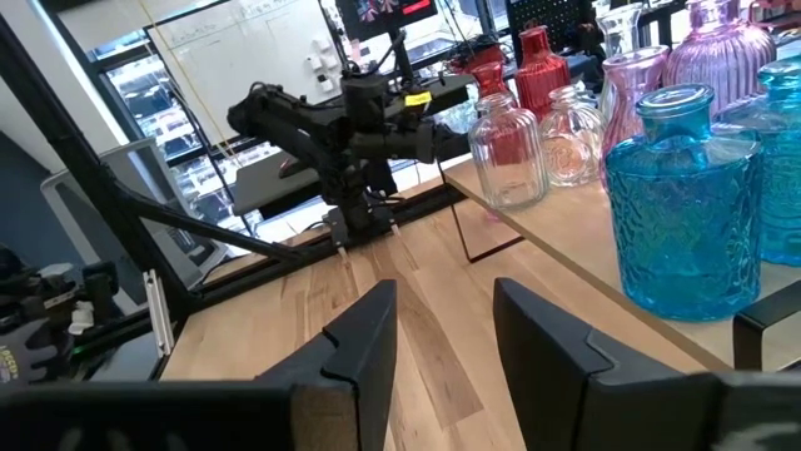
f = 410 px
1. Identify whether the purple vase at (727, 48) is left or right of the gripper in the image. Tell me briefly.
Right, that's it.
2. Could you tell me how far to the left or right the carried red vase at (543, 74) is from the fingers? Tell me briefly.
Close to 0.134 m to the right.
3. Camera frame question: should the TCP go up or down to point at the carried red vase at (543, 74)? Tell me briefly.
I'd say up.
4. Work out whether, in its camera frame, the gripper shifts up or down to point straight at the purple vase at (727, 48). Tell me briefly.
Up, toward the purple vase at (727, 48).
